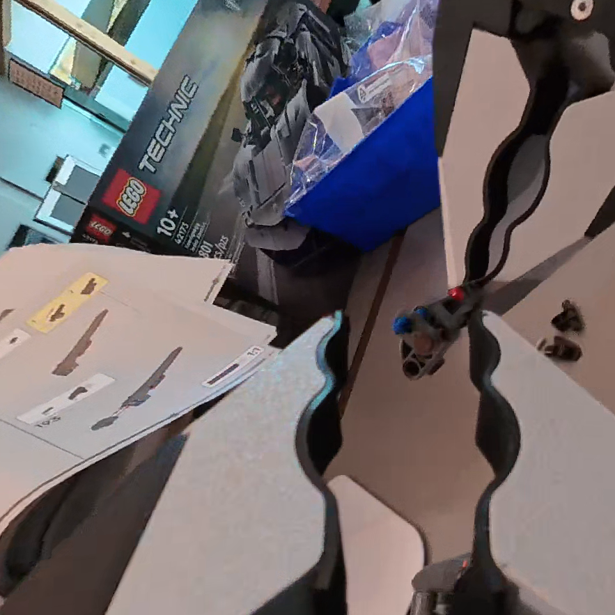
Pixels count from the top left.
Of the two, the spot at (235, 73) and the spot at (65, 402), the farther is the spot at (235, 73).
Looking at the spot at (229, 42) and the spot at (563, 250), the camera sits closer to the spot at (563, 250).
The estimated depth of the spot at (283, 95) from the camera is 67.6 centimeters.
